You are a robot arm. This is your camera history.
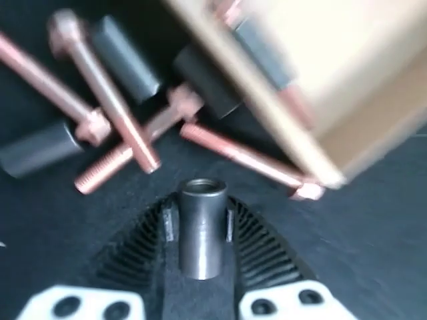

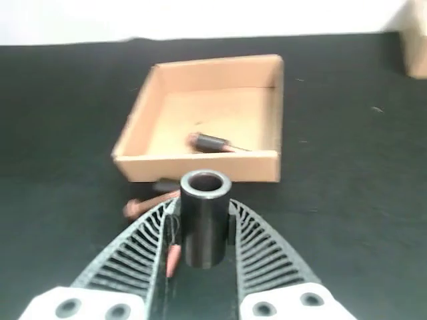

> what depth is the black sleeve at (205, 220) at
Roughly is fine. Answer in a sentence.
The depth is 12 centimetres.
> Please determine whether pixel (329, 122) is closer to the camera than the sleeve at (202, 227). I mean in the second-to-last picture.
No.
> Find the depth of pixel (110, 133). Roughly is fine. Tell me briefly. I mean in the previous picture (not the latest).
16 centimetres.
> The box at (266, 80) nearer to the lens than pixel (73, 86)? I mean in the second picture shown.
Yes.
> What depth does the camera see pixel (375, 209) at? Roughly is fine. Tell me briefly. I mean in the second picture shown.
Estimated at 26 centimetres.
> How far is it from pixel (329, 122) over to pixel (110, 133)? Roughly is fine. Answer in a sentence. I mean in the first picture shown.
That's roughly 12 centimetres.
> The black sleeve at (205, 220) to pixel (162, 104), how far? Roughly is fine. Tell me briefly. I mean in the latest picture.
About 30 centimetres.
